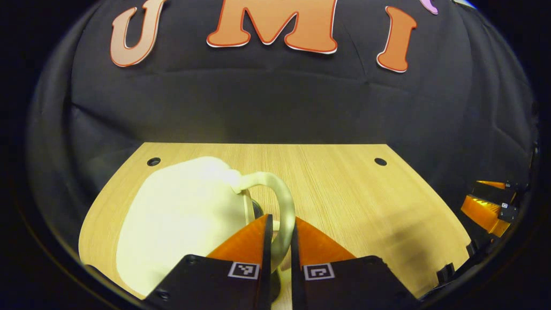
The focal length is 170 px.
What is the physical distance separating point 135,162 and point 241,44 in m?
0.688

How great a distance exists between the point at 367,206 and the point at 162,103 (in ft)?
2.633

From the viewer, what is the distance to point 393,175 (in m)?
0.583

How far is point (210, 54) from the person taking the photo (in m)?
0.383

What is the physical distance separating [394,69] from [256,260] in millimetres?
674

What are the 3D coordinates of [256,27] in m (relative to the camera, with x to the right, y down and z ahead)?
(-0.056, -0.382, 0.331)

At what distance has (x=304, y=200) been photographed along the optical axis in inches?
20.17

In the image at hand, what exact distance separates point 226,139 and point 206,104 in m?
0.171

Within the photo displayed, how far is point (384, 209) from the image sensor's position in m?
0.457

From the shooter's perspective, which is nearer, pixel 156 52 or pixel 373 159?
pixel 156 52

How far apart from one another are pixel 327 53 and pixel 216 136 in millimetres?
499

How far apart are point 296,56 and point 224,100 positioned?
0.270m

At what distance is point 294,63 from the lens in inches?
16.73

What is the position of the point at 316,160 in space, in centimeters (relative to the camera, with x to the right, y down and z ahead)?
(16.2, 2.5, 66.2)

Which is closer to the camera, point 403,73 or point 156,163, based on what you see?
point 403,73

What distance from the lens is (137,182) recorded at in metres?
0.503

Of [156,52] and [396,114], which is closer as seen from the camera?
[156,52]

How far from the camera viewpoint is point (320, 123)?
0.590 m

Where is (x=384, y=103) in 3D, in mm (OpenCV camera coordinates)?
(411, -216, 522)

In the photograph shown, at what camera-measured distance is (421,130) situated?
57.5 centimetres

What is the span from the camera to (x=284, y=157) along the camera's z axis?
663 millimetres
